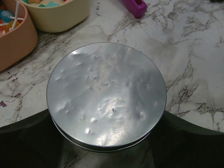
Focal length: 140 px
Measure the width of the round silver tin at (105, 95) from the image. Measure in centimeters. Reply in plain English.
To grasp the round silver tin at (105, 95), the gripper must open about 7.8cm.
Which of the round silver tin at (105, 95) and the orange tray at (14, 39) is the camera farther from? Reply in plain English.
Of the round silver tin at (105, 95) and the orange tray at (14, 39), the one sitting further away is the orange tray.
